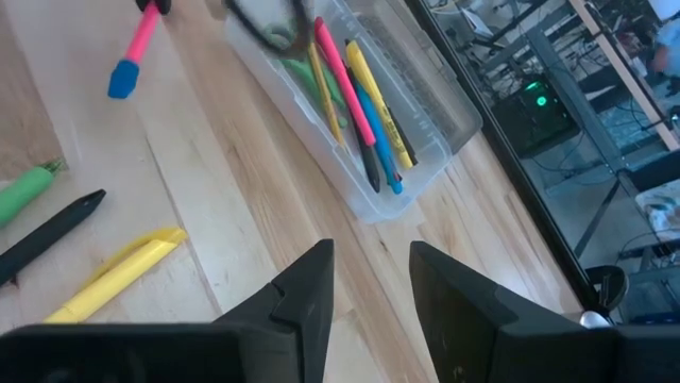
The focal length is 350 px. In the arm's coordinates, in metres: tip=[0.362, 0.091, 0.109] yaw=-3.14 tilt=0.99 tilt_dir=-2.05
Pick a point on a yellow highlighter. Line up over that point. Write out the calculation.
Yellow highlighter: pixel (147, 250)
Spot straight below the gripper: (232, 307)
Error right in the picture ≈ -0.053 m
Error up in the picture ≈ 0.022 m
Picture right, in the arm's axes = (cos(yaw), sin(yaw)) = (cos(-3.14), sin(-3.14)) = (-1.000, -0.002)
Picture up, in the arm's axes = (-sin(yaw), cos(yaw)) = (0.002, -1.000)
Move = error right × picture right + error up × picture up = -0.053 × (-1.000, -0.002) + 0.022 × (0.002, -1.000) = (0.053, -0.022) m
Goal = tip + move = (0.362, 0.091) + (0.053, -0.022) = (0.415, 0.069) m
Length of the move = √(0.053² + (-0.022)²) = 0.057 m
Lined up already (within 0.02 m)? 0.057 ≥ 0.02, so no
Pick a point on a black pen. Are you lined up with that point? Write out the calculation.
Black pen: pixel (44, 237)
Spot straight below the gripper: (232, 307)
Error right in the picture ≈ -0.096 m
Error up in the picture ≈ 0.020 m
Picture right, in the arm's axes = (cos(yaw), sin(yaw)) = (cos(-3.14), sin(-3.14)) = (-1.000, -0.002)
Picture up, in the arm's axes = (-sin(yaw), cos(yaw)) = (0.002, -1.000)
Move = error right × picture right + error up × picture up = -0.096 × (-1.000, -0.002) + 0.020 × (0.002, -1.000) = (0.096, -0.020) m
Goal = tip + move = (0.362, 0.091) + (0.096, -0.020) = (0.458, 0.071) m
Length of the move = √(0.096² + (-0.020)²) = 0.098 m
Lined up (within 0.02 m)? 0.098 ≥ 0.02, so no
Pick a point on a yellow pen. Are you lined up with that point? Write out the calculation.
Yellow pen: pixel (315, 60)
Spot straight below the gripper: (232, 307)
Error right in the picture ≈ 0.037 m
Error up in the picture ≈ 0.215 m
Picture right, in the arm's axes = (cos(yaw), sin(yaw)) = (cos(-3.14), sin(-3.14)) = (-1.000, -0.002)
Picture up, in the arm's axes = (-sin(yaw), cos(yaw)) = (0.002, -1.000)
Move = error right × picture right + error up × picture up = 0.037 × (-1.000, -0.002) + 0.215 × (0.002, -1.000) = (-0.037, -0.215) m
Goal = tip + move = (0.362, 0.091) + (-0.037, -0.215) = (0.325, -0.124) m
Length of the move = √((-0.037)² + (-0.215)²) = 0.218 m
Lined up (within 0.02 m)? 0.218 ≥ 0.02, so no
